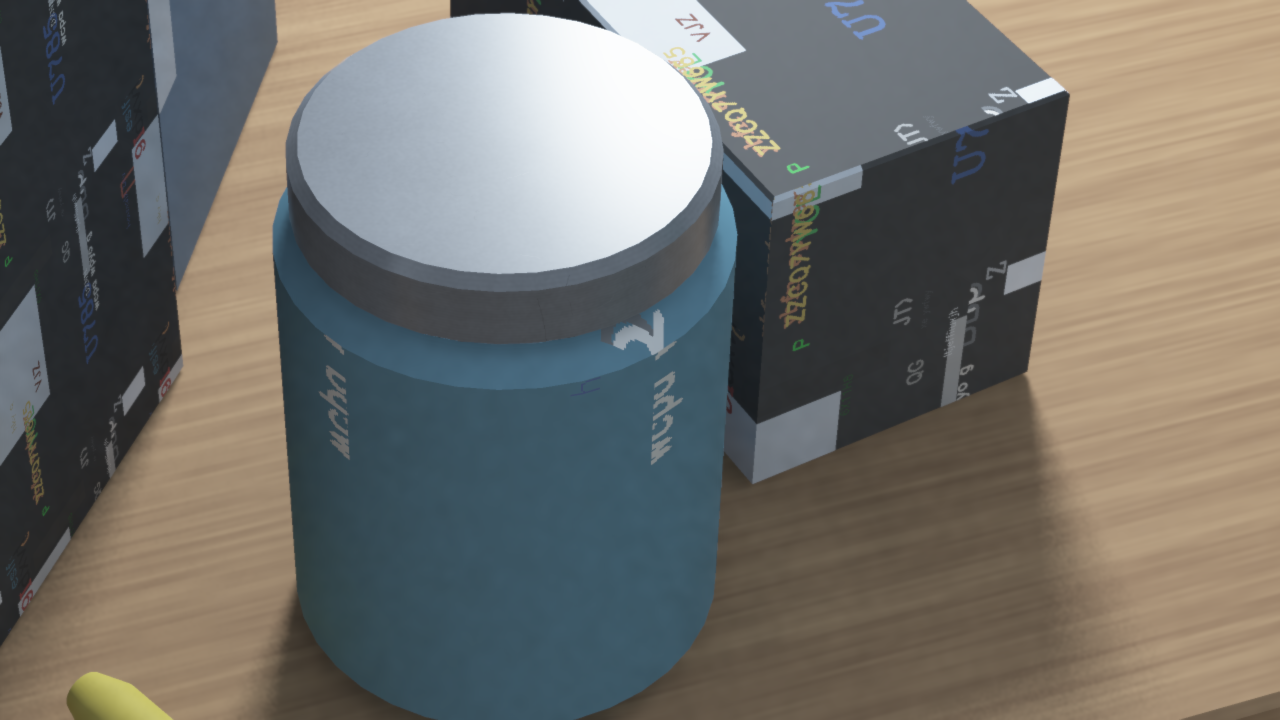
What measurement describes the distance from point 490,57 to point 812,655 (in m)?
0.13

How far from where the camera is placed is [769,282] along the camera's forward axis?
1.844 feet

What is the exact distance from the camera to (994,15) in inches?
28.08

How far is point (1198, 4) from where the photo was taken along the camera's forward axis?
0.72m

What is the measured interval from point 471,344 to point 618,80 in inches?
2.23

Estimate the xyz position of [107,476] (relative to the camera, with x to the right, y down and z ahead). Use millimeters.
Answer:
(-103, 22, 592)

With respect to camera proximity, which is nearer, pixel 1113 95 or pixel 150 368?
pixel 150 368

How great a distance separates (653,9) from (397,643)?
0.14 m

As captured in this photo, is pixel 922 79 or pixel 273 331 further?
pixel 273 331

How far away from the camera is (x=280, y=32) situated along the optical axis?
2.300ft

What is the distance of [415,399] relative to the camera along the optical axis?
492 millimetres

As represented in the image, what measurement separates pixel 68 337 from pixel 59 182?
0.110 ft

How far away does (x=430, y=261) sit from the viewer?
1.572 ft

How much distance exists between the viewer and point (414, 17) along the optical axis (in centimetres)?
70.7

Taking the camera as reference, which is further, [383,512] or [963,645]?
[963,645]

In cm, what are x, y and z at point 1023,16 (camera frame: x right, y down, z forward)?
(8.9, -8.0, 71.3)

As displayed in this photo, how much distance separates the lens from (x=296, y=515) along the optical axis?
0.54 m
